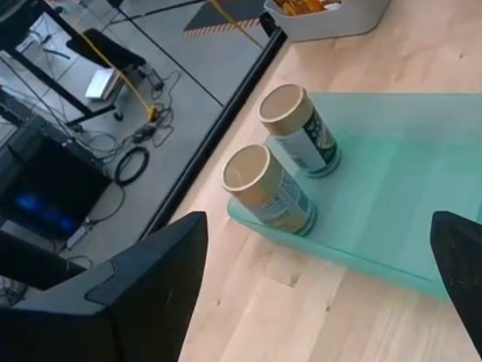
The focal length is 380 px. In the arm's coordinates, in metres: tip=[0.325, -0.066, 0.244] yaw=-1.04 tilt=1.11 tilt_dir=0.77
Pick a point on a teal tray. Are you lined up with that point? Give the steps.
Teal tray: pixel (424, 143)
Going straight down, the gripper lands: below the picture
Error right in the picture ≈ 0.041 m
Error up in the picture ≈ 0.240 m
Picture right, in the arm's axes = (cos(yaw), sin(yaw)) = (cos(-1.04), sin(-1.04)) = (0.506, -0.862)
Picture up, in the arm's axes = (-sin(yaw), cos(yaw)) = (0.862, 0.506)
Move = error right · picture right + error up · picture up = 0.041 · (0.506, -0.862) + 0.240 · (0.862, 0.506) = (0.228, 0.086) m
Target = tip + move = (0.325, -0.066) + (0.228, 0.086) = (0.553, 0.020) m
Distance to move = √(0.228² + 0.086²) = 0.244 m
Lined up (within 0.02 m)? 0.244 ≥ 0.02, so no
